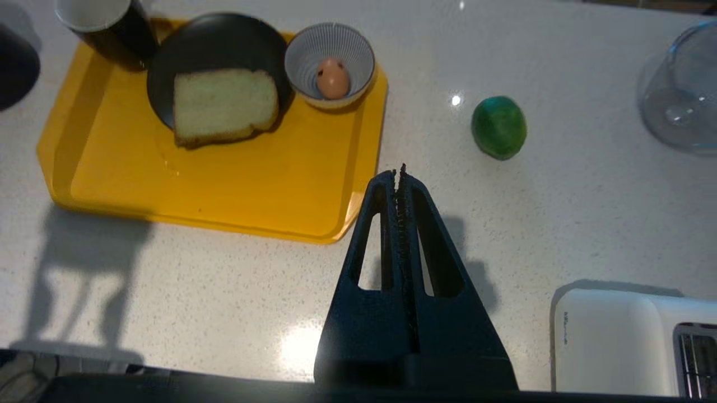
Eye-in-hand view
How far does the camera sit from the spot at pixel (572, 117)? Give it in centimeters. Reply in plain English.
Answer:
Measured from the camera, the spot at pixel (572, 117) is 51.2 centimeters away.
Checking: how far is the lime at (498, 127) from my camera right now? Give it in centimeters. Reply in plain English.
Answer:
Seen from the camera, the lime at (498, 127) lies at a depth of 44.3 centimeters.
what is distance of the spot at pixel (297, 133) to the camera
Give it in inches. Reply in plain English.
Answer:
The estimated depth of the spot at pixel (297, 133) from the camera is 19.5 inches.
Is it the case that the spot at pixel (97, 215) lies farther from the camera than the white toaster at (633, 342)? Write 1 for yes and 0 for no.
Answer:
1
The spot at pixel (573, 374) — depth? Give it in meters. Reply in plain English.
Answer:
Relative to the camera, the spot at pixel (573, 374) sits at a depth of 0.373 meters.
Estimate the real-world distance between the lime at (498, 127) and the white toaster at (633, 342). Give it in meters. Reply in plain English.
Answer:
The actual distance between the lime at (498, 127) and the white toaster at (633, 342) is close to 0.261 meters.
